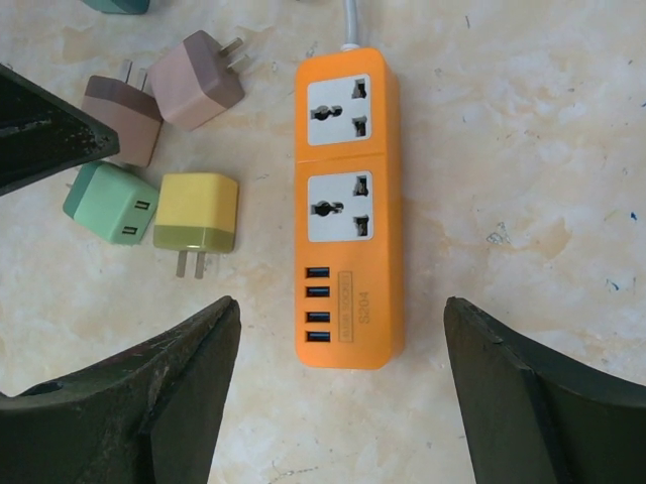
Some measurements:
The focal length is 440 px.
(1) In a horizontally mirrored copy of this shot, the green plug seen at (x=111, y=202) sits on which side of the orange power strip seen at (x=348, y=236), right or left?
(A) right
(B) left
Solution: A
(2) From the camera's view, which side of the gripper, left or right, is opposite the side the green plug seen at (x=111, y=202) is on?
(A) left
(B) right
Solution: B
